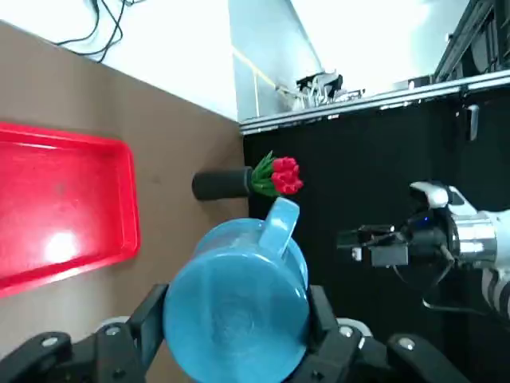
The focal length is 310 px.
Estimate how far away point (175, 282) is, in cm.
13.3
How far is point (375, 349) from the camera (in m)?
0.10
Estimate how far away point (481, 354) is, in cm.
106.2
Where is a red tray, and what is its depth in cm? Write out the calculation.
Position in the image: (69, 223)
Opposite edges: (70, 132), (70, 275)
Size in pixels = 275 - 132 = 143 px
Actual size ≈ 26.3 cm
Distance from the camera = focal length × actual size / size in pixels = 310 × 26.3 / 143 = 57.0 cm
